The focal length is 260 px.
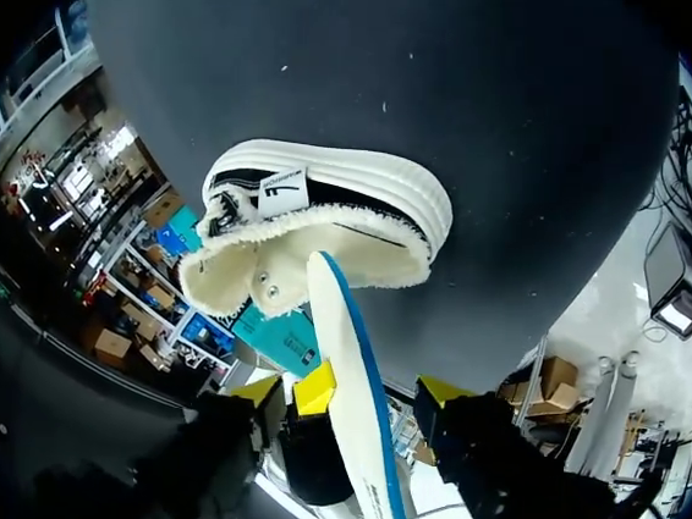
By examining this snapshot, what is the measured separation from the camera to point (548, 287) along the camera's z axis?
0.143 m

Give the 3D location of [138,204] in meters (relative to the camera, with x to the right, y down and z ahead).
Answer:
(-2.069, -0.605, 1.918)

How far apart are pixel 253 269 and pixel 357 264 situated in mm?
93

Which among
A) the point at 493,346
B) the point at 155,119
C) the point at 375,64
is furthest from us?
the point at 155,119

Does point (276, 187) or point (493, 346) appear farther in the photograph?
point (493, 346)

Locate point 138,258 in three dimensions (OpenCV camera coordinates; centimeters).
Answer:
(-199.2, -6.1, 188.5)

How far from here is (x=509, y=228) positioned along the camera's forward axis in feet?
0.445

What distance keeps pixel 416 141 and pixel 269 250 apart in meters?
0.152

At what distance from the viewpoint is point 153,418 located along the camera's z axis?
7.684 feet

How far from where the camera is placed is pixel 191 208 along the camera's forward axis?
0.521m

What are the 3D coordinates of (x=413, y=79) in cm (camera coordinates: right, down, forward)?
(3.3, -9.0, 10.2)

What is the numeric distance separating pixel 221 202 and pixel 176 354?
3.849 m

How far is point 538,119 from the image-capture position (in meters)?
0.079

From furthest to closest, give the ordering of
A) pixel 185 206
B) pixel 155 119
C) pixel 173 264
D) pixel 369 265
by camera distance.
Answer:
pixel 173 264 > pixel 185 206 > pixel 155 119 > pixel 369 265

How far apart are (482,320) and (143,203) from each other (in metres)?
2.869

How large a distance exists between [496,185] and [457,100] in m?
0.051

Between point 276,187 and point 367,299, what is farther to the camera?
point 367,299

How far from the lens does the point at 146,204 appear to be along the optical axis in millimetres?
1957

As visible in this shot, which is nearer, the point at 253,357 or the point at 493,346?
the point at 493,346

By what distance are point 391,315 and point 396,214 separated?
0.751 feet

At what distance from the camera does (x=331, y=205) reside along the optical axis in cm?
13.7

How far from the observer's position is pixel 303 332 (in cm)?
64.6

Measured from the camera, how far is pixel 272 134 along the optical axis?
0.192 m
